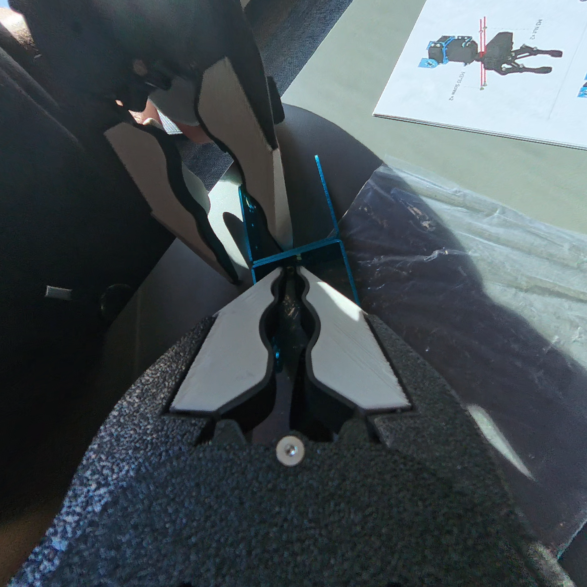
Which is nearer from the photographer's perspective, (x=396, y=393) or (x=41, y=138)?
(x=396, y=393)

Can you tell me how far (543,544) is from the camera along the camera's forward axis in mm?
111

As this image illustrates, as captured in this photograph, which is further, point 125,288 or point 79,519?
point 125,288

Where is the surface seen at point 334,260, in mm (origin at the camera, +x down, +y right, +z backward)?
(-22, 27, -163)

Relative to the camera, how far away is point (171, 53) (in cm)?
10.6

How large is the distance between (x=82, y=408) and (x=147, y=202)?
0.17 meters

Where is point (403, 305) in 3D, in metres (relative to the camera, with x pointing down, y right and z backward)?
(0.007, 0.065, -0.147)

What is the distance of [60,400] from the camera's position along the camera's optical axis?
0.19 metres

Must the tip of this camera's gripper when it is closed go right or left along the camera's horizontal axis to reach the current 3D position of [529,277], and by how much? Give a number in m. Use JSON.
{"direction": "right", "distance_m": 0.128}

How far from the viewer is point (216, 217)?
0.20 meters

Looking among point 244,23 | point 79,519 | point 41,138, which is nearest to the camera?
point 79,519

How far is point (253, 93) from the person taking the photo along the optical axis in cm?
11.4

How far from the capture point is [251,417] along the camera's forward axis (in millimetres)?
71

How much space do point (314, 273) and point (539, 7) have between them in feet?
0.74

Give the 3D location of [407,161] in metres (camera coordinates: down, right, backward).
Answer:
(-0.088, 0.076, -0.164)

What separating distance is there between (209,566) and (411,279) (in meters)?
0.15

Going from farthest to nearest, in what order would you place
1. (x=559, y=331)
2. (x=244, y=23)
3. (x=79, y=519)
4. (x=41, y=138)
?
(x=41, y=138) → (x=559, y=331) → (x=244, y=23) → (x=79, y=519)

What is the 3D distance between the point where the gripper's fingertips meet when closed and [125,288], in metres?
0.15

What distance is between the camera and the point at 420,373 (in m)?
0.07

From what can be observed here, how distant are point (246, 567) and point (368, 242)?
0.15 metres

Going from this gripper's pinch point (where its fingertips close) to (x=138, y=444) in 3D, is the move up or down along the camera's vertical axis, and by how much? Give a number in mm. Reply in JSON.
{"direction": "down", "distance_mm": 50}

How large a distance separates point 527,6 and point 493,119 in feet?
0.28

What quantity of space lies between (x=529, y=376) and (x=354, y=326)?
0.352 feet

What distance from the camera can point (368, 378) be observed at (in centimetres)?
7.1

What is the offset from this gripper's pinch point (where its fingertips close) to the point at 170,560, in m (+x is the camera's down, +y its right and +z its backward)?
(0.057, -0.018, 0.114)

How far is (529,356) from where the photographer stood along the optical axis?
0.13 metres

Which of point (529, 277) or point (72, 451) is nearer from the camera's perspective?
point (529, 277)
